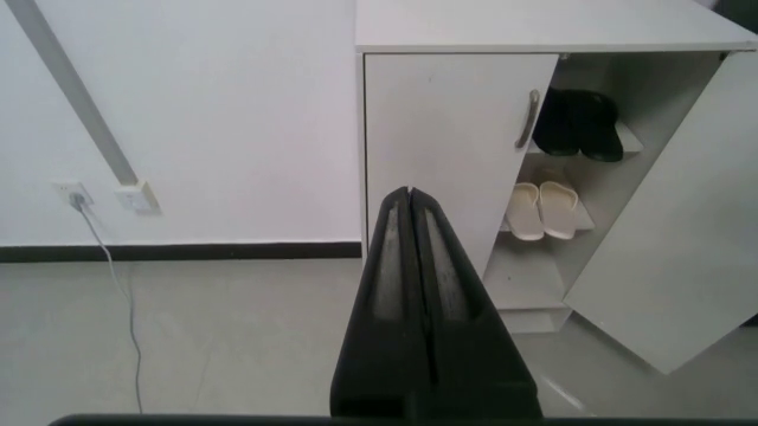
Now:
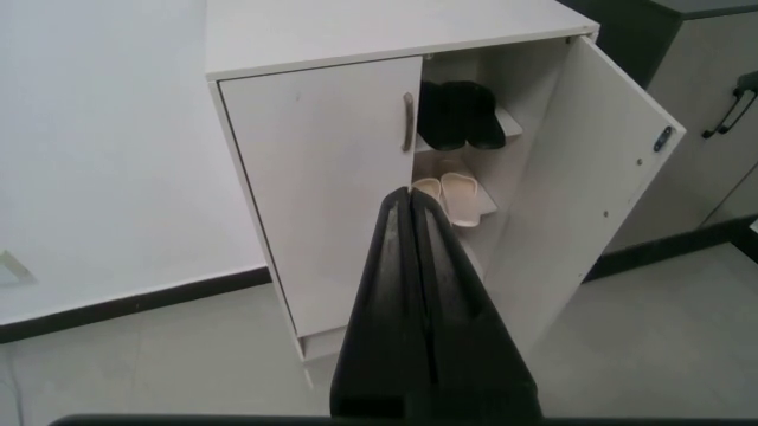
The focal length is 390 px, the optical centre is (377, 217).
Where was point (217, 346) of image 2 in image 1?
[293, 305]
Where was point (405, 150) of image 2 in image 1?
[518, 147]
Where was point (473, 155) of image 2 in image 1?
[576, 168]
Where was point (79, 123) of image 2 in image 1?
[226, 83]
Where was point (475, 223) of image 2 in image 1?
[569, 236]
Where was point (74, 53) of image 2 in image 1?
[236, 22]
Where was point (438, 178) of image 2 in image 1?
[537, 184]
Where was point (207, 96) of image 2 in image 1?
[335, 73]
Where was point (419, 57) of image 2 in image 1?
[556, 55]
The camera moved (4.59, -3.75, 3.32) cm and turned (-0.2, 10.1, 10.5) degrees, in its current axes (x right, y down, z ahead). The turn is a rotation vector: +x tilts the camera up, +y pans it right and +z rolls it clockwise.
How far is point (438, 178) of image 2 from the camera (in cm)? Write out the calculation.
Match in image 1: (537, 184)
Lens distortion: small
Without the rotation = (537, 184) rotated by (0.2, -10.1, -10.5) degrees = (454, 163)
Shift in x = 454 − 438 = 16 px
Pixels from centre = 454 − 377 = 77 px
Depth = (focal length × move right − pixels from centre × move ahead) / shift = (390 × 4.59 − 77 × 3.32) / 16 = (1790.1 − 255.64) / 16 = 1534.46 / 16 = 95.9 cm
